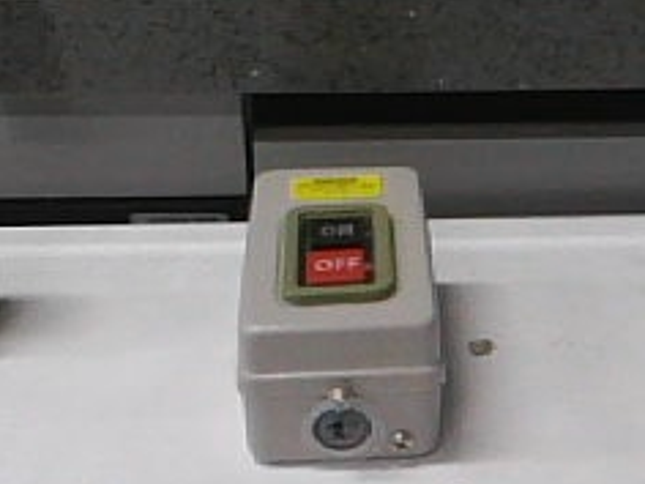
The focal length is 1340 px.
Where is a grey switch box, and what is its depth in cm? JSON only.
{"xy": [340, 318], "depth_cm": 37.5}
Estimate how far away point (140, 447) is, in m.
0.405
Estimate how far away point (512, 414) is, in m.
0.416
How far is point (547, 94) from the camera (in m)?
0.531
